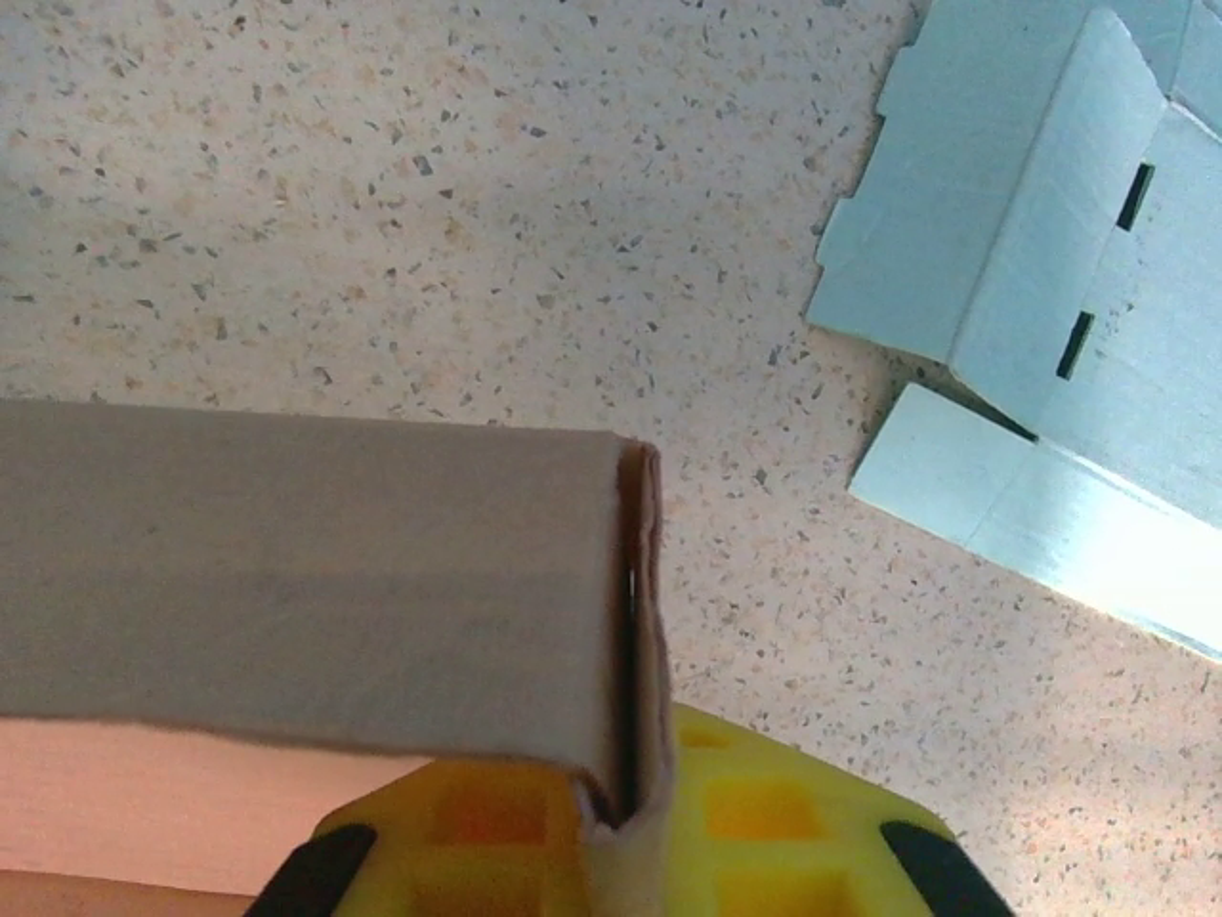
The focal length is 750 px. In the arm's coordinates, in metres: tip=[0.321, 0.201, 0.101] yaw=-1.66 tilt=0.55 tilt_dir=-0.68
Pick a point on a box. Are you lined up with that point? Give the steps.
Box: at (308, 574)
Going straight down, the gripper lands at: (501, 611)
Gap right in the picture ≈ -0.035 m
Gap up in the picture ≈ 0.025 m
Picture right, in the arm's axes = (cos(yaw), sin(yaw)) = (cos(-1.66), sin(-1.66)) = (-0.089, -0.996)
Picture up, in the arm's axes = (-sin(yaw), cos(yaw)) = (0.996, -0.089)
Move = gap right × picture right + gap up × picture up = -0.035 × (-0.089, -0.996) + 0.025 × (0.996, -0.089) = (0.028, 0.033) m
New position = tip + move = (0.321, 0.201) + (0.028, 0.033) = (0.349, 0.234) m
Distance to move = √(0.028² + 0.033²) = 0.043 m
Lined up (within 0.02 m)? 0.043 ≥ 0.02, so no
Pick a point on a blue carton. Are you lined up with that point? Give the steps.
Blue carton: at (1068, 325)
Going straight down, the gripper lands at: (501, 611)
Gap right in the picture ≈ 0.154 m
Gap up in the picture ≈ 0.071 m
Picture right, in the arm's axes = (cos(yaw), sin(yaw)) = (cos(-1.66), sin(-1.66)) = (-0.089, -0.996)
Picture up, in the arm's axes = (-sin(yaw), cos(yaw)) = (0.996, -0.089)
Move = gap right × picture right + gap up × picture up = 0.154 × (-0.089, -0.996) + 0.071 × (0.996, -0.089) = (0.057, -0.160) m
New position = tip + move = (0.321, 0.201) + (0.057, -0.160) = (0.378, 0.041) m
Distance to move = √(0.057² + (-0.160)²) = 0.170 m
Lined up (within 0.02 m)? 0.170 ≥ 0.02, so no
